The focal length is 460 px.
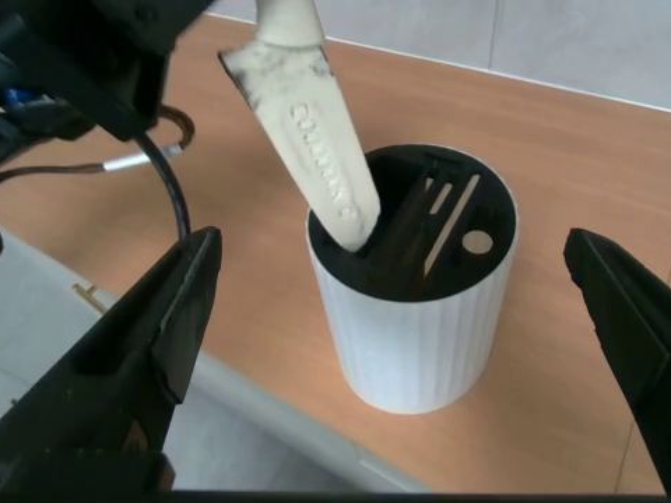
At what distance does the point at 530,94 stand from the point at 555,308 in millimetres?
371

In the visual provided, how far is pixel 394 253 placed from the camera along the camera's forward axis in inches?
11.92

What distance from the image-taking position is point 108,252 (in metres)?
0.627

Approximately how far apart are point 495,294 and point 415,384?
106 mm

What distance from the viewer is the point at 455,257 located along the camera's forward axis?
29.4 centimetres

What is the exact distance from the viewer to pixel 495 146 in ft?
2.050

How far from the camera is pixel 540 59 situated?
2.080 ft

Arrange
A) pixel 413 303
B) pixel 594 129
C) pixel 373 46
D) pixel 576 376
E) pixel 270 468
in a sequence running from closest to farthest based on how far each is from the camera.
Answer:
1. pixel 413 303
2. pixel 576 376
3. pixel 594 129
4. pixel 373 46
5. pixel 270 468

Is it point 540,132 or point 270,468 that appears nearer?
point 540,132

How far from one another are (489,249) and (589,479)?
227 mm

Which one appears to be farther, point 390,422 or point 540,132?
point 540,132

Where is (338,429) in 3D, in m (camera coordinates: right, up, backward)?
(0.004, -0.166, -0.421)

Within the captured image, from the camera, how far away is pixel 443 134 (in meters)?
0.651

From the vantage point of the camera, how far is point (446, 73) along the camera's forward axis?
2.390 ft

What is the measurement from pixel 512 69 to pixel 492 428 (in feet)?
1.735

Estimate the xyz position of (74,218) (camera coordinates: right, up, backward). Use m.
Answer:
(-0.381, 0.048, -0.685)

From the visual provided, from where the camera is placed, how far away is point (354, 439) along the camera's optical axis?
41.3cm

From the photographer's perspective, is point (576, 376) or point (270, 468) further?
point (270, 468)

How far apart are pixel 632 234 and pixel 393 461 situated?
369 millimetres

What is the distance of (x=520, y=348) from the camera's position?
43.7 centimetres

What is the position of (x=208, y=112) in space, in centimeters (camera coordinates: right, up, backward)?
(-22.0, 24.3, -80.4)

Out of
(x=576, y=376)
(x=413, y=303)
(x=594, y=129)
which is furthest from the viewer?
(x=594, y=129)

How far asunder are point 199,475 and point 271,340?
90.0cm
